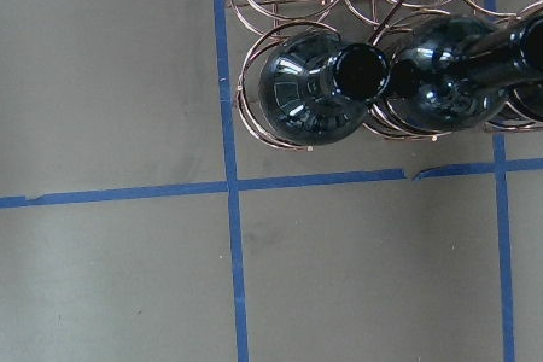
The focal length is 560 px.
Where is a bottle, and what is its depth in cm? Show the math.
Pixel: (456, 66)
Edge pixels: (476, 18), (476, 123)
Apparent size = 123 − 18 = 105 px
Actual size ≈ 6.2 cm
Distance = focal length × actual size / apparent size = 560 × 6.2 / 105 = 33.1 cm
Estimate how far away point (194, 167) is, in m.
0.51
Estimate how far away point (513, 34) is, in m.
0.25
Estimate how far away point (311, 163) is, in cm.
50.2
